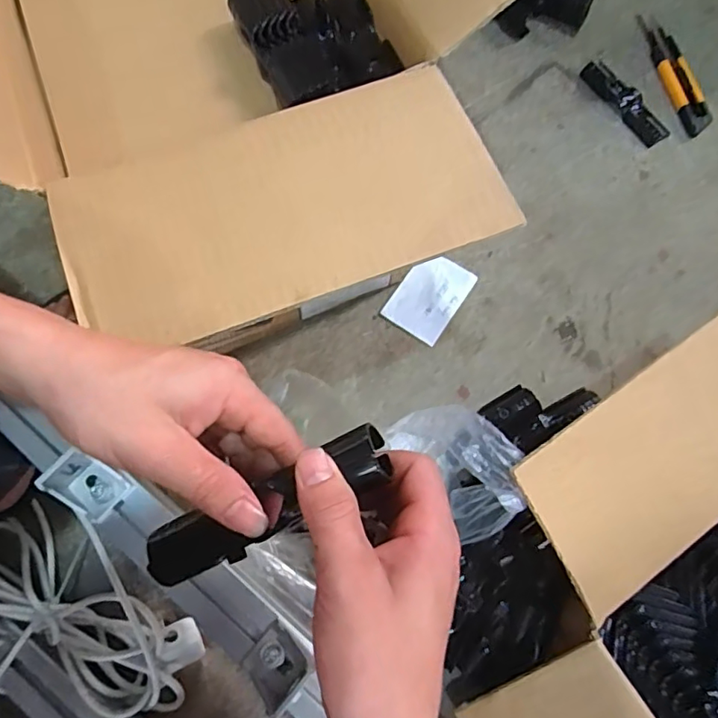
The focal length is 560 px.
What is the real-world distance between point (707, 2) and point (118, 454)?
92.0 cm

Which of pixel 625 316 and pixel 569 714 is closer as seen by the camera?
pixel 569 714

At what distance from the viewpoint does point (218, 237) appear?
33.5 cm

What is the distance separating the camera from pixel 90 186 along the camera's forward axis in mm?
349

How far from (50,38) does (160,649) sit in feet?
1.771

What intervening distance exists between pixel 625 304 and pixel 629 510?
303mm

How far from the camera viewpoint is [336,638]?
22.1 centimetres

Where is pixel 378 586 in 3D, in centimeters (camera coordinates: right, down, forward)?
(0.8, 9.2, 22.8)

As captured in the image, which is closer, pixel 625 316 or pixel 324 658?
pixel 324 658

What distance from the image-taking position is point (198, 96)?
47.9 centimetres

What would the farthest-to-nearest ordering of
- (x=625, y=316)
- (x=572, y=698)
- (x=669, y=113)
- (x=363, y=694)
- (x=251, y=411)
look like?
1. (x=669, y=113)
2. (x=625, y=316)
3. (x=572, y=698)
4. (x=251, y=411)
5. (x=363, y=694)

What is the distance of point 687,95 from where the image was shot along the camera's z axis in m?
0.681

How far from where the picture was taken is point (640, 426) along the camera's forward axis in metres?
0.393

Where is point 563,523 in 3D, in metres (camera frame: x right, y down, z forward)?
(0.135, 0.109, 0.372)

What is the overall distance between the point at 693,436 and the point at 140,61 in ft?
1.776

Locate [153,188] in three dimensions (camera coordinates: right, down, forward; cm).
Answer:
(-13.0, -10.8, 35.5)

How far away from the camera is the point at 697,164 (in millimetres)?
663

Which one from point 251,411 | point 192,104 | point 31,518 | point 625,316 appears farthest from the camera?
point 625,316

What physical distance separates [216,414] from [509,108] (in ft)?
1.973

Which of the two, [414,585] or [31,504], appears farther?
[31,504]

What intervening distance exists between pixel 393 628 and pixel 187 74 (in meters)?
0.469

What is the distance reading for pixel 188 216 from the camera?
0.344 meters

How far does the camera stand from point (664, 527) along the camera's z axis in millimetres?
399
